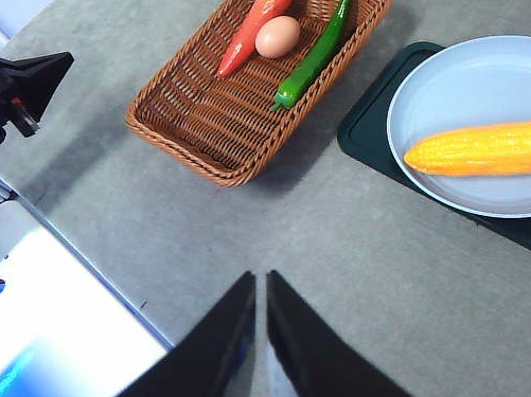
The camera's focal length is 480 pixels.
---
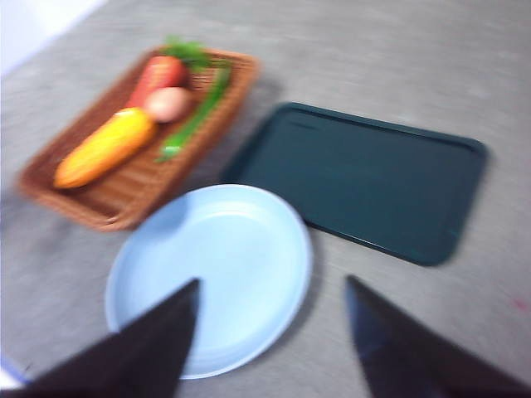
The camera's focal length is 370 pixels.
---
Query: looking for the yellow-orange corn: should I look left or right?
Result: Left
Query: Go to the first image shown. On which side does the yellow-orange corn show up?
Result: Right
